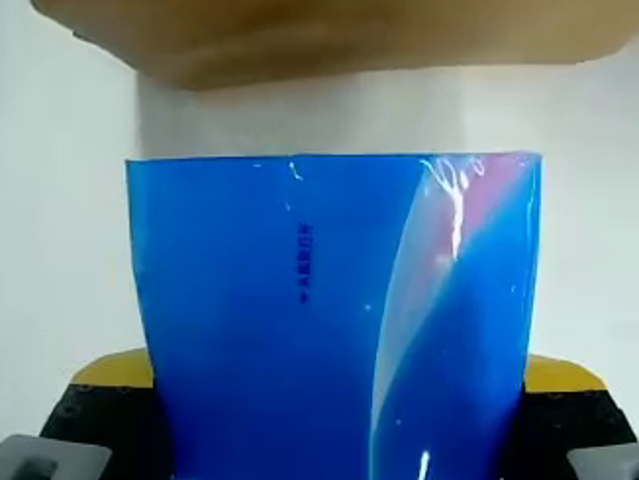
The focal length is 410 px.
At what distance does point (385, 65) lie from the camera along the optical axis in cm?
13.2

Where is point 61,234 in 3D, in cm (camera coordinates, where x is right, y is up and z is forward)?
(-11.6, -0.2, 16.2)

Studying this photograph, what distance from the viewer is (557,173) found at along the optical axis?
0.13 meters

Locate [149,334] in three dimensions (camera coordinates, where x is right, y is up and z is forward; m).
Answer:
(-0.033, -0.020, 0.076)

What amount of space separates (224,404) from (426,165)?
5.8cm

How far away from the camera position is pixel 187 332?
0.07 metres

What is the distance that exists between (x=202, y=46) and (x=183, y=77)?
0.03 metres

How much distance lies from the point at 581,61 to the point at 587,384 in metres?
0.11

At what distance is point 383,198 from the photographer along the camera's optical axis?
0.07 meters

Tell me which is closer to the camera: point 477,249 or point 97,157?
point 477,249

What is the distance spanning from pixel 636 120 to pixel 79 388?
206mm

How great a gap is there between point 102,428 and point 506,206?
89 millimetres

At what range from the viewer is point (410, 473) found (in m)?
0.07

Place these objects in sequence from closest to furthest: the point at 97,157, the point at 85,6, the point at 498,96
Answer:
the point at 85,6, the point at 498,96, the point at 97,157

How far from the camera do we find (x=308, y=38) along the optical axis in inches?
4.04

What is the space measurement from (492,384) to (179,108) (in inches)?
5.58

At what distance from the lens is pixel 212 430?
7.7 cm

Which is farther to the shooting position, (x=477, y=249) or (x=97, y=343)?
(x=97, y=343)

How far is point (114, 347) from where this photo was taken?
16.3cm

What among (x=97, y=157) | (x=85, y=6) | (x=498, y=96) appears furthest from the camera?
(x=97, y=157)

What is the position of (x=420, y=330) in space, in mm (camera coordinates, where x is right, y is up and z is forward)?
(18, -16, 71)

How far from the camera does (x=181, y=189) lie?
0.228 feet

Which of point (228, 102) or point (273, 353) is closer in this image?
point (273, 353)
